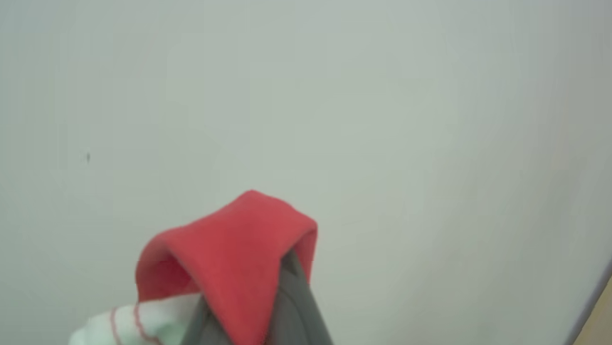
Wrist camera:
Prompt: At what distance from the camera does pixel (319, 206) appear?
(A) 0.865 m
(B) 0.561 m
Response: B

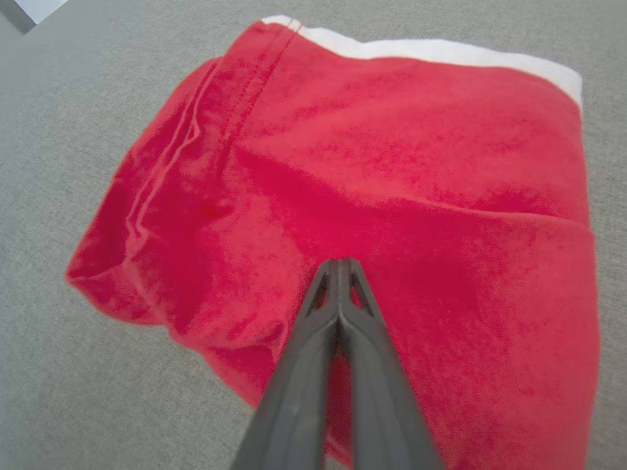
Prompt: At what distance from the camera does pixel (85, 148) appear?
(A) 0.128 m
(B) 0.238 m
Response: B

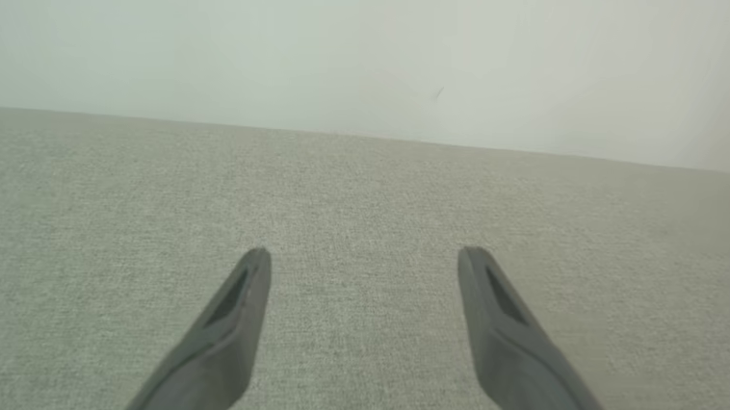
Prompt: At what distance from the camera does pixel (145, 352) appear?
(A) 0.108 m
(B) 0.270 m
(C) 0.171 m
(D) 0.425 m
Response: C

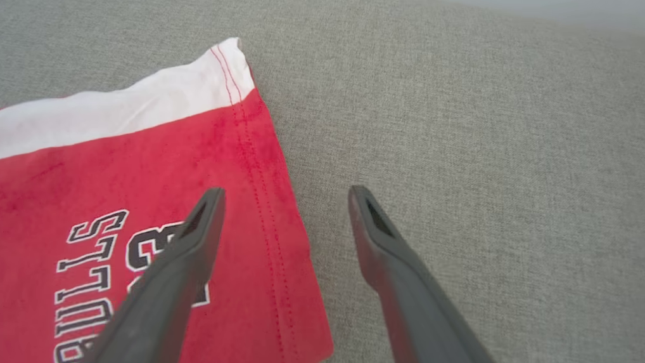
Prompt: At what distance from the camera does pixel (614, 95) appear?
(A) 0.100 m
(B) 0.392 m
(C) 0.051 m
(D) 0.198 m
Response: D

